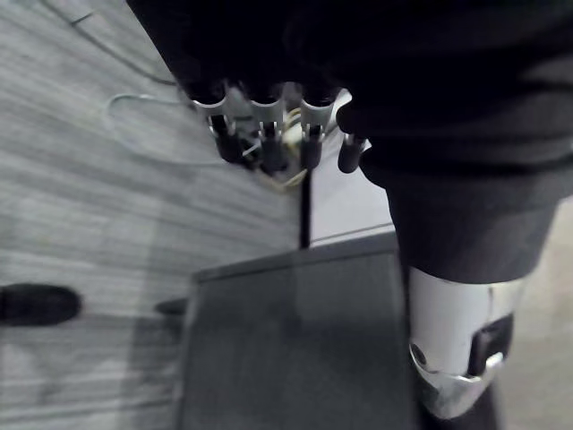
Query: What depth does the camera see the surface at (432, 362) at, in metres? Return JSON.
Result: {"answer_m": 0.103}
Query: What depth does the camera see the surface at (48, 295) at, in metres? Return JSON.
Result: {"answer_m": 0.477}
Query: What depth does the camera see the surface at (300, 184) at, in metres? Return JSON.
Result: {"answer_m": 1.039}
Query: What depth does the camera see the surface at (117, 73) at, in metres? Return JSON.
Result: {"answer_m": 0.654}
